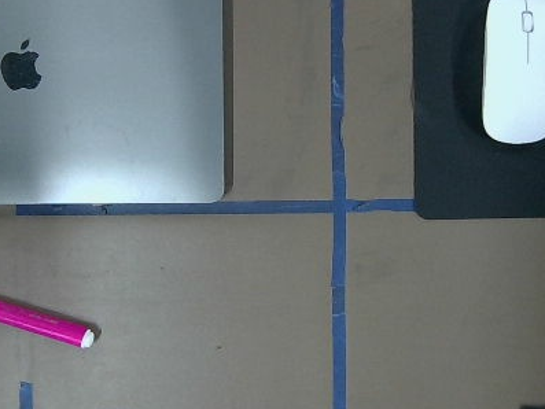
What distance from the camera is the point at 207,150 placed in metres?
0.481

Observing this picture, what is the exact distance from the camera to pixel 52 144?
1.585ft

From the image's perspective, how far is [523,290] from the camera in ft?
1.617

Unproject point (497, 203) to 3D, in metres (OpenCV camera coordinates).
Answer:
(0.172, -0.001, 0.487)

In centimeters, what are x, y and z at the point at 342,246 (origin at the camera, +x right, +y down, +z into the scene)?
(5.4, 3.2, 49.2)

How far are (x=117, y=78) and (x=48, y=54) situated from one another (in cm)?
5.5

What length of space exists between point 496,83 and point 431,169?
78 mm

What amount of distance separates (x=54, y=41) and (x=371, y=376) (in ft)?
1.156

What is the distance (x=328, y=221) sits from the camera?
491mm

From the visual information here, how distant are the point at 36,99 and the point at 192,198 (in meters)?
0.139

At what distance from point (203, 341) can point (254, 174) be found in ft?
0.445

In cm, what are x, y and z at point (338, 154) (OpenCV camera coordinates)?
(5.0, -3.8, 48.7)

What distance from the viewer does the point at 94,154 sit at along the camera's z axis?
48.3 centimetres

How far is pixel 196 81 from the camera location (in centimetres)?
47.7

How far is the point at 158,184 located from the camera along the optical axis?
19.06 inches

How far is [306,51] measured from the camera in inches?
18.92

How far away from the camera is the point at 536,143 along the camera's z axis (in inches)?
19.01

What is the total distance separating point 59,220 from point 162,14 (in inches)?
6.93
